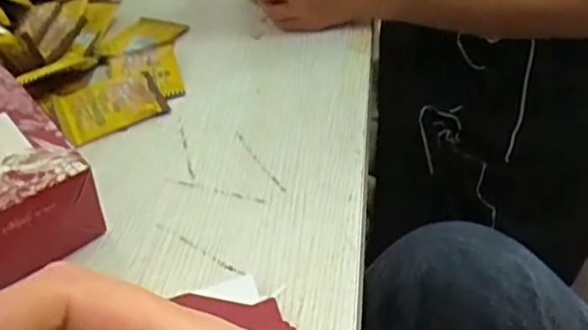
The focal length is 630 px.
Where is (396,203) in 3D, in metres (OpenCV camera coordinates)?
(0.129, 0.048, 0.789)

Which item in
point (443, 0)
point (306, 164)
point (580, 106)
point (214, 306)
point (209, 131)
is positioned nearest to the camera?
point (214, 306)

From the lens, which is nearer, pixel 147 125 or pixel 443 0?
pixel 147 125

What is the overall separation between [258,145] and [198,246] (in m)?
0.113

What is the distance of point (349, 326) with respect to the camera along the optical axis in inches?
13.50

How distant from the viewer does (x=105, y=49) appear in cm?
66.8

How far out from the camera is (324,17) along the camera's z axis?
645mm

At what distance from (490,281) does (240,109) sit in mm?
264

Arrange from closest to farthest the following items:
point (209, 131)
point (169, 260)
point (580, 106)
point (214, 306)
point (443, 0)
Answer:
point (214, 306) < point (169, 260) < point (209, 131) < point (443, 0) < point (580, 106)

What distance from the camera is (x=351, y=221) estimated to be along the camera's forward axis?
0.412 m

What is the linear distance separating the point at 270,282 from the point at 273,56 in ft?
0.966

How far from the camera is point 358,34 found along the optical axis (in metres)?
0.638

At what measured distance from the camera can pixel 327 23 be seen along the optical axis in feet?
2.146

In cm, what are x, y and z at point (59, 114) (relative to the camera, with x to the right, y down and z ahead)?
(-21.0, -4.5, 56.3)

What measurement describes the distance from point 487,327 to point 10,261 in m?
0.290

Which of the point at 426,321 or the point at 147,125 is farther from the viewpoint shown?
the point at 147,125

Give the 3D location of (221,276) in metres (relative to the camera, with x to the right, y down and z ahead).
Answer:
(-0.045, 0.070, 0.392)

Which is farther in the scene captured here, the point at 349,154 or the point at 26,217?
the point at 349,154

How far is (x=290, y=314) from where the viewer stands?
14.29 inches

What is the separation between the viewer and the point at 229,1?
78.0 cm

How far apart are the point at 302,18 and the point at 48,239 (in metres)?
0.357

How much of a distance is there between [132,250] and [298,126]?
0.562 feet

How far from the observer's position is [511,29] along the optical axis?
644mm
